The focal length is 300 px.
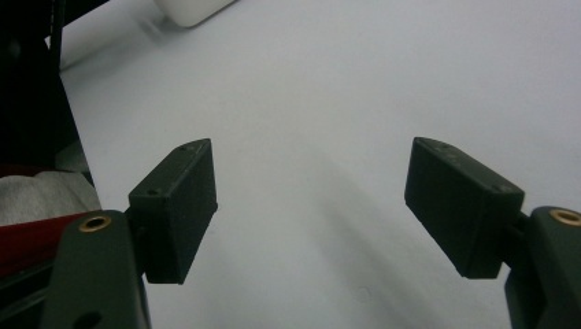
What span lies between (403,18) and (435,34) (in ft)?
0.119

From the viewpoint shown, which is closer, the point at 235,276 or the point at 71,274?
the point at 71,274

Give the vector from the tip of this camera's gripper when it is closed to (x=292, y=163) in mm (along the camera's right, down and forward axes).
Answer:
(-7, -7, 80)

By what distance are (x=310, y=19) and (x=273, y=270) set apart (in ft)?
0.779

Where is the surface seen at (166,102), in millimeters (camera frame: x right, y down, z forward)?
(-113, -57, 272)

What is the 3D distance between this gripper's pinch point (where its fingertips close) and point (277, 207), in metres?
0.069

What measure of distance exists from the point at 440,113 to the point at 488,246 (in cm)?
12.9

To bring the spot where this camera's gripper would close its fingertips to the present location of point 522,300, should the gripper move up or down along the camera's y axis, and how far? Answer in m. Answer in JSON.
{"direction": "down", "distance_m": 0.024}

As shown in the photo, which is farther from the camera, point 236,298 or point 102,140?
point 102,140

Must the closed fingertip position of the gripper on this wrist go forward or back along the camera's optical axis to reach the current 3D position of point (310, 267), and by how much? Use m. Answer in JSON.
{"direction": "forward", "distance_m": 0.038}

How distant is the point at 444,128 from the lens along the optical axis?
0.584 ft

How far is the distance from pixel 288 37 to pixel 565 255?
0.875 ft

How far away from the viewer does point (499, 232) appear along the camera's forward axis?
0.074 meters

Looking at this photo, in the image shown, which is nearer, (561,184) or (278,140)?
(561,184)

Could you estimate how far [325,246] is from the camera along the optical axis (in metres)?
0.155

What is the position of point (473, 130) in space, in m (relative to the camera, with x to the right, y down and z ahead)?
(0.106, -0.019, 0.172)

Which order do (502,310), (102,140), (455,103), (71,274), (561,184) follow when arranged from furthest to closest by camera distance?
1. (102,140)
2. (455,103)
3. (561,184)
4. (502,310)
5. (71,274)

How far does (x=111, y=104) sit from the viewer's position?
29.7 centimetres

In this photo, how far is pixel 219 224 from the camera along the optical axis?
0.181 m

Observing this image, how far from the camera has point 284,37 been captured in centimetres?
28.1

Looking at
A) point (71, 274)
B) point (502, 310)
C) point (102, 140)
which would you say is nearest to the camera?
point (71, 274)

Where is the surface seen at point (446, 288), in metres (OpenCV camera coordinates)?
(0.068, 0.054, 0.129)

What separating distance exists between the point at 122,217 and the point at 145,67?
0.980ft

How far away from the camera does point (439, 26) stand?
0.763 feet

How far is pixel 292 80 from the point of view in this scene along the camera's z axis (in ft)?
0.793

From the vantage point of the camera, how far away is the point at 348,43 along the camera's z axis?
0.823 ft
